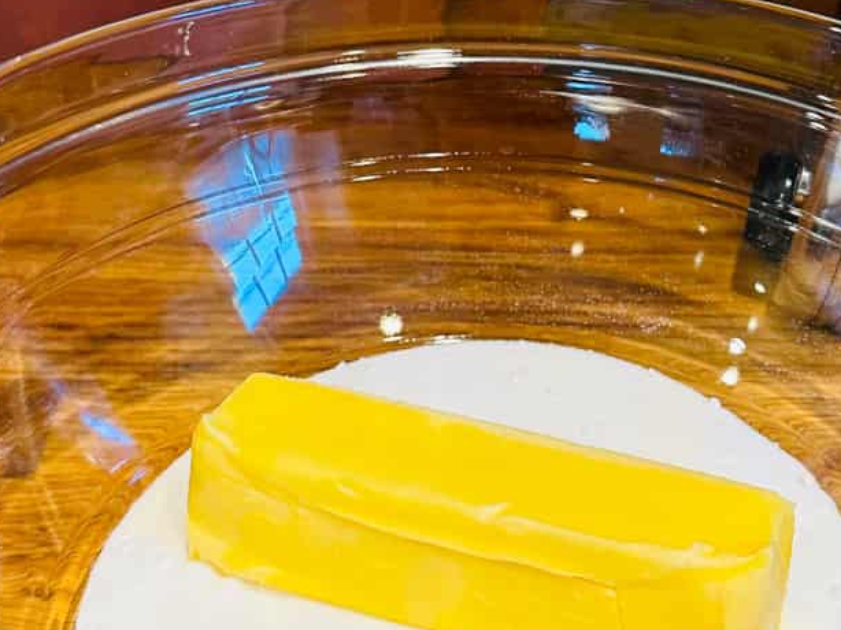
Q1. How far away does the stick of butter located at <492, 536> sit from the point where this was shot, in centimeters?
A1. 38.6 centimeters, roughly.

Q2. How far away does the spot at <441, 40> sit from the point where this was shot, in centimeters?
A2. 50.3 centimeters, roughly.

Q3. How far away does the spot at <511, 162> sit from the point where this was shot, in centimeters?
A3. 51.6 centimeters, roughly.

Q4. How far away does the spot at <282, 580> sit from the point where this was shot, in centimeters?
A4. 40.5 centimeters, roughly.

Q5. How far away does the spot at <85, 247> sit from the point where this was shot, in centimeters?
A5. 48.3 centimeters, roughly.

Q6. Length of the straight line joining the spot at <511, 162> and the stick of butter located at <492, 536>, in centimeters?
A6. About 14.7 centimeters, straight-line.

